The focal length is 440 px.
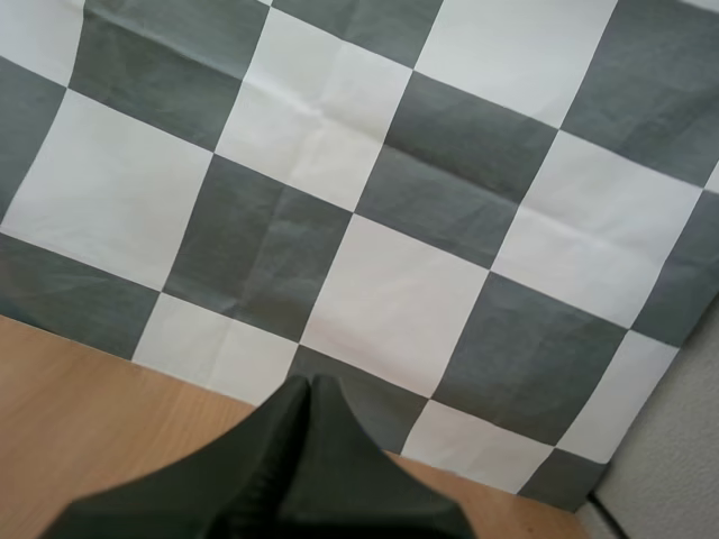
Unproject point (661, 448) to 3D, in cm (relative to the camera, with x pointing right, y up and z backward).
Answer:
(32.1, -18.8, -46.3)

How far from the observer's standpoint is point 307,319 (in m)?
0.471

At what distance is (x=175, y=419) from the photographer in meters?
0.404

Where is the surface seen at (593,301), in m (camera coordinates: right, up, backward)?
(0.244, -0.029, -0.457)

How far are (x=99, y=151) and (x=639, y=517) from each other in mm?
682

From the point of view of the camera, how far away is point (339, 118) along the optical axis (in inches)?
17.50

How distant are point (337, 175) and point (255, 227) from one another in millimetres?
101

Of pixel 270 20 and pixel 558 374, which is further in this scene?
pixel 558 374

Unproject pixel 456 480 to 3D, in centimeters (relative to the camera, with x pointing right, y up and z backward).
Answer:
(10.9, -23.8, -50.0)

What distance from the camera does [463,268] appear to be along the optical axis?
1.514 ft

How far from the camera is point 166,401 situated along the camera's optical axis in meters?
0.421

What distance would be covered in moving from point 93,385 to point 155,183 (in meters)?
0.204

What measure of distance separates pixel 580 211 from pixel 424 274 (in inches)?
6.78

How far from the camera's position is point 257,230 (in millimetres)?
458

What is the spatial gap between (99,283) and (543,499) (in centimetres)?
56.1

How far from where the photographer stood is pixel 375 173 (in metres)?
0.451

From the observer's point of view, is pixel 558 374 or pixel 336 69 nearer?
pixel 336 69

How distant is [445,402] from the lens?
0.483m

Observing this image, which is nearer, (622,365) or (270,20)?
(270,20)

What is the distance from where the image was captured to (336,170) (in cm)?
45.2

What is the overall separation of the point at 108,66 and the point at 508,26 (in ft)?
1.295
